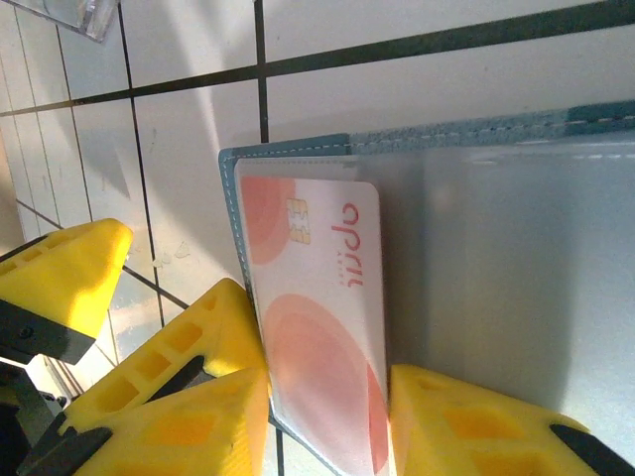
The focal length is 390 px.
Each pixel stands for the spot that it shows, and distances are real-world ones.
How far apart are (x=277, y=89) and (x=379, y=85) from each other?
0.04 metres

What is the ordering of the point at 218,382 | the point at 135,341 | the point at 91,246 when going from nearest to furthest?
the point at 218,382
the point at 91,246
the point at 135,341

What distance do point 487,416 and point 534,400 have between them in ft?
0.04

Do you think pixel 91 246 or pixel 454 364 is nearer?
pixel 454 364

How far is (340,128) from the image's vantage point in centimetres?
10.0

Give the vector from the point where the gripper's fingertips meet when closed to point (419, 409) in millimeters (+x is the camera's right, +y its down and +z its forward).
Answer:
(16, -5, -24)

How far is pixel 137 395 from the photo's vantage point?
0.352 ft

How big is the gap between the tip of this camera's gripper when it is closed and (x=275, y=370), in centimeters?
3.0

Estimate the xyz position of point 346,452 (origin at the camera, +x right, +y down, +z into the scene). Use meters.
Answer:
(0.008, 0.054, 0.101)

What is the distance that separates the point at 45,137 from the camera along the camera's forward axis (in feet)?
1.04

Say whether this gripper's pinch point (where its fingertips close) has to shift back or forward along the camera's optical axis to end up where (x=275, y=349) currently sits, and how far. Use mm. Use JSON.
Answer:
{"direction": "forward", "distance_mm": 22}

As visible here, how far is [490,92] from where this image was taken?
0.07m

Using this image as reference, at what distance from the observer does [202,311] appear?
0.13m

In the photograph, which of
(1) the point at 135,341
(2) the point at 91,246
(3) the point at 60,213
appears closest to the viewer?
(2) the point at 91,246

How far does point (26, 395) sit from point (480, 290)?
175 mm

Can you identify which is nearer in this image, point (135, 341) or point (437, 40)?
point (437, 40)

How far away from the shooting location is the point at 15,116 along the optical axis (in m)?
0.38

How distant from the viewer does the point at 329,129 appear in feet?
0.34

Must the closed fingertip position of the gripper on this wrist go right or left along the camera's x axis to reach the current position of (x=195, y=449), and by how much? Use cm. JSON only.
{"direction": "left", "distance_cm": 2.0}

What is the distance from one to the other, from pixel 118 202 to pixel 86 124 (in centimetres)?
5.7

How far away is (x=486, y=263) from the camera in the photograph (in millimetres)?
73

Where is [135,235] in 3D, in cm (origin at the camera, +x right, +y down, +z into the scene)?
(-10.2, -0.4, 21.9)

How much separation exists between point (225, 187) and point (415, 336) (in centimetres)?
8.6

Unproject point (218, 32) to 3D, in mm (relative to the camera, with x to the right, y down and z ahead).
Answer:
(-32, -68, 126)

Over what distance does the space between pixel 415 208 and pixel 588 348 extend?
0.126 ft

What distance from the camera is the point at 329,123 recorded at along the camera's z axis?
0.10 meters

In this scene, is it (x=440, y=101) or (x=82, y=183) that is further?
(x=82, y=183)
